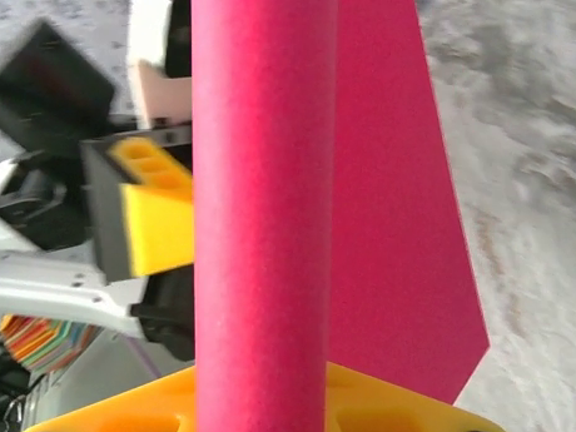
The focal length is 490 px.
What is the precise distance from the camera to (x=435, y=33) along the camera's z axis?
0.625 m

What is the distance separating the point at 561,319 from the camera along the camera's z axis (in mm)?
353

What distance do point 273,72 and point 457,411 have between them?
0.054 m

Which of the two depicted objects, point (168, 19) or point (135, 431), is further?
point (168, 19)

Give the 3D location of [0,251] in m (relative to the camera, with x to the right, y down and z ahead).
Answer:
(-0.294, 0.036, 0.479)

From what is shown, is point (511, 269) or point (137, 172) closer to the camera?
point (137, 172)

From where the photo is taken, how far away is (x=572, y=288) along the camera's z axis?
35.8 centimetres

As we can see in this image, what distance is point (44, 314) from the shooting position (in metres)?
0.481

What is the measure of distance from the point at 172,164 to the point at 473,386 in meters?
0.295

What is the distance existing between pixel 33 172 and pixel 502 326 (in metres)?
0.359

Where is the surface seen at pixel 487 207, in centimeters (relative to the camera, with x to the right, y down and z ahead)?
(17.4, -0.8, 44.0)

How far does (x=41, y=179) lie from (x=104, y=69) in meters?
0.373

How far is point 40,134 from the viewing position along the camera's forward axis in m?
0.268

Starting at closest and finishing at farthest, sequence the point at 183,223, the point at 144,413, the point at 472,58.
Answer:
the point at 144,413 → the point at 183,223 → the point at 472,58

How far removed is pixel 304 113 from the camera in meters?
0.050

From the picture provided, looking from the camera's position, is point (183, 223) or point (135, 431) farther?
point (183, 223)

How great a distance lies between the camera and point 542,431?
0.327 meters

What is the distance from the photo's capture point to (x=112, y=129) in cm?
28.8

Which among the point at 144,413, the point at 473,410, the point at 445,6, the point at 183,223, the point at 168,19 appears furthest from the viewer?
the point at 445,6

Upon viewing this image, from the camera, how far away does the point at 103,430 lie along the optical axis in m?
0.067

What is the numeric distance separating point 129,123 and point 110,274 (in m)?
0.130

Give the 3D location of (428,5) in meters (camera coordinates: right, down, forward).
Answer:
(0.192, -0.288, 0.667)

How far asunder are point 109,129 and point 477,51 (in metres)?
0.434
